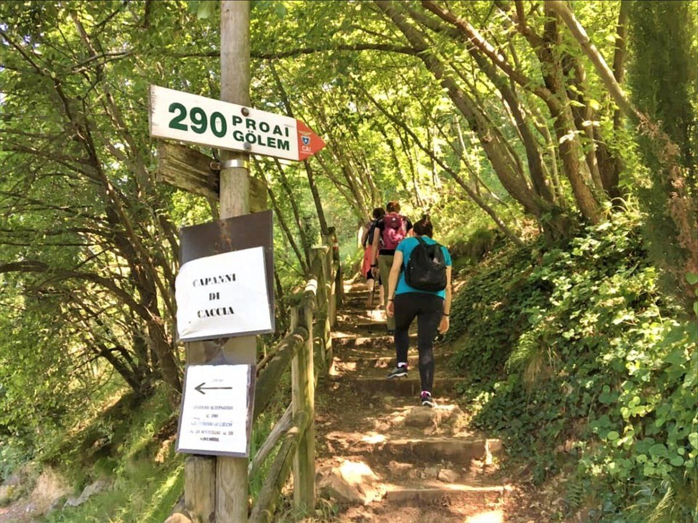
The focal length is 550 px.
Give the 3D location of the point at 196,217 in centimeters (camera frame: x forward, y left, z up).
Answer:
(824, 230, 67)

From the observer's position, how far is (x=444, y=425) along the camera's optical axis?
472cm

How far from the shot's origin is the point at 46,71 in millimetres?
4188

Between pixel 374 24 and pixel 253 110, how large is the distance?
15.6 feet

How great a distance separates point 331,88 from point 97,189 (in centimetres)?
422

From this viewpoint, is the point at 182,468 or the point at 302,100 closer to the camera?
the point at 182,468

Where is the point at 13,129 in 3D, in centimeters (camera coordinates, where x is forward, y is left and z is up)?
(461, 283, 111)

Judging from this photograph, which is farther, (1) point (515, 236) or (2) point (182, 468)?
(1) point (515, 236)

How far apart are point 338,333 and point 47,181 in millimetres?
4004

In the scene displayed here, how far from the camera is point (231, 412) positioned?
220 centimetres

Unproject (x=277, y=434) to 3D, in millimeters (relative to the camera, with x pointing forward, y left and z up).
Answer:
(3271, 426, -1034)

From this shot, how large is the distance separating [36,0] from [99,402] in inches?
357

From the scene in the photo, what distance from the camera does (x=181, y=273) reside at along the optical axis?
7.69 ft

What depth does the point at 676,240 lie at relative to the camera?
2.69 metres

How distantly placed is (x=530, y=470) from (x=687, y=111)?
2.69 meters

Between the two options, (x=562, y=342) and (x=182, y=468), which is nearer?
(x=562, y=342)

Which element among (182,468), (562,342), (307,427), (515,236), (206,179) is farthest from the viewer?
(515,236)

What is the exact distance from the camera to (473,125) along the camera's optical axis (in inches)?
224

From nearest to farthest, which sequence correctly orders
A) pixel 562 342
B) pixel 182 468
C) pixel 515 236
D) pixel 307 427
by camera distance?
pixel 307 427
pixel 562 342
pixel 182 468
pixel 515 236

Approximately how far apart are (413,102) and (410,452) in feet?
19.6

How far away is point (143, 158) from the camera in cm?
593

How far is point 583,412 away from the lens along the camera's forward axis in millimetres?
3955

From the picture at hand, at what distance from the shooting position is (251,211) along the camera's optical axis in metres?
2.60
